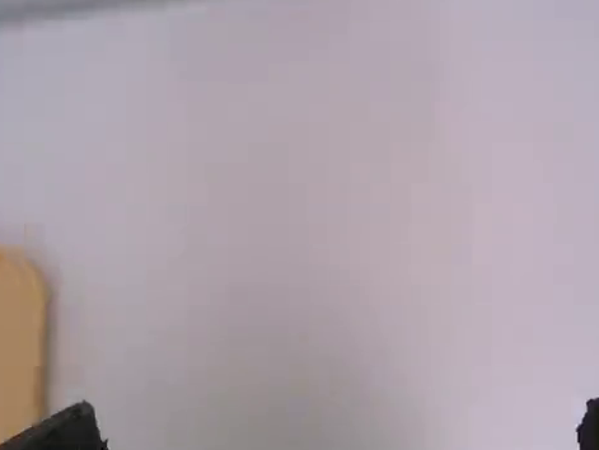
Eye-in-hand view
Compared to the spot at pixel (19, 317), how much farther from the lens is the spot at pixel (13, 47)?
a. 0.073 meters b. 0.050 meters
a

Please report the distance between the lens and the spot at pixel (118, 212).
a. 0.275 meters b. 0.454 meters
a

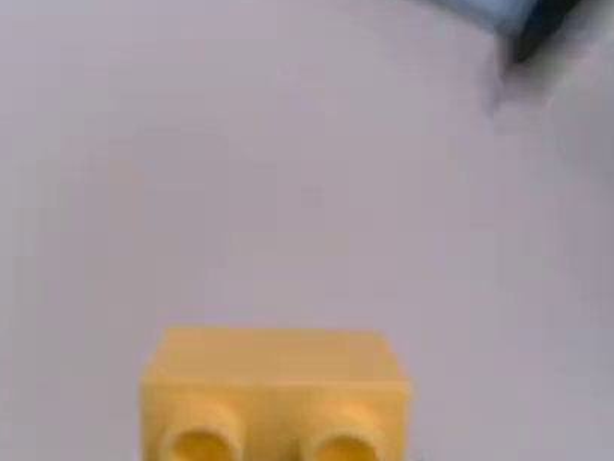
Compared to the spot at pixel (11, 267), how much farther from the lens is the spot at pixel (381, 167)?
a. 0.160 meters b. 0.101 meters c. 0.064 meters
b

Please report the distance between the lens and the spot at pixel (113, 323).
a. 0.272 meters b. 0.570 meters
a

